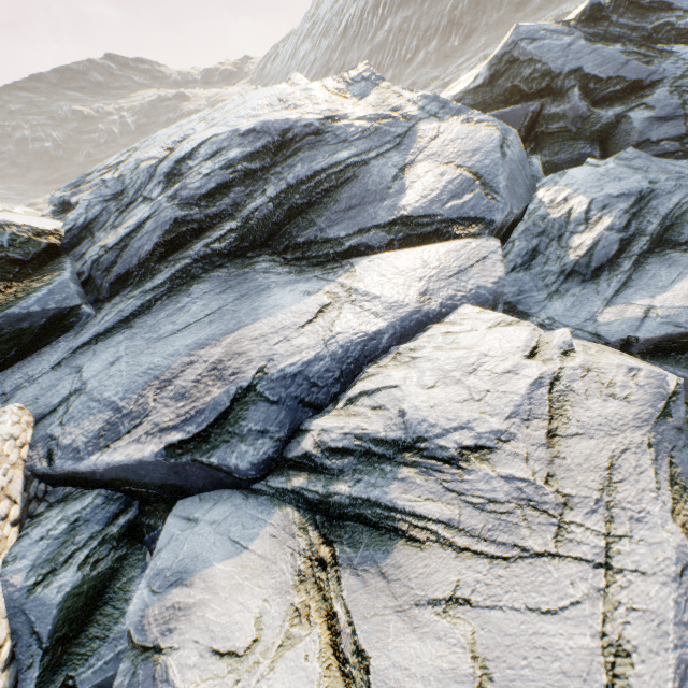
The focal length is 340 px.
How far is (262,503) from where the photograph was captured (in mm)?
4969

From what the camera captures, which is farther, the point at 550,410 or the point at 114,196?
the point at 114,196

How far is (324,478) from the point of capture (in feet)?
15.0

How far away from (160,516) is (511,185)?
1058cm

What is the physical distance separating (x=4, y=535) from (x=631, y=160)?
52.2ft

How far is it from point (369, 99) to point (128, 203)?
8.63 m

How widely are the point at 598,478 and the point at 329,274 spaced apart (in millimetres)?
6258

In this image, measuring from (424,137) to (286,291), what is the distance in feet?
22.3

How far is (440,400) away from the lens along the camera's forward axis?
426cm

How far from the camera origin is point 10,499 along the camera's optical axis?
5.36m

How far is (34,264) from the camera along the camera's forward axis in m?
10.0

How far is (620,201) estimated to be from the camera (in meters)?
8.51

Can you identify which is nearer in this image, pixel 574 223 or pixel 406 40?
pixel 574 223

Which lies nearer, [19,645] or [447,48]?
[19,645]

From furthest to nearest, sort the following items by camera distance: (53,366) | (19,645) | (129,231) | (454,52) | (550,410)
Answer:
(454,52) > (129,231) > (53,366) > (19,645) > (550,410)

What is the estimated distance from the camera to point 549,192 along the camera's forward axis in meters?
9.83

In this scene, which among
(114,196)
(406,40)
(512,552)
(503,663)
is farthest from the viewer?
(406,40)

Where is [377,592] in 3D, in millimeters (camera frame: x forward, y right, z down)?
(3400, 335, 2460)

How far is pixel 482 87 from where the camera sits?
49.2 ft

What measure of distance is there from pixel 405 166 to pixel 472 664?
33.8ft

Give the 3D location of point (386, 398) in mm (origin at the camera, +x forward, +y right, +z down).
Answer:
(4785, 591, 755)

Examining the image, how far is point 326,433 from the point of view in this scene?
4.82 m

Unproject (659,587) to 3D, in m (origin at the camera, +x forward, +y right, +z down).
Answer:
(2.46, 2.26, 1.74)
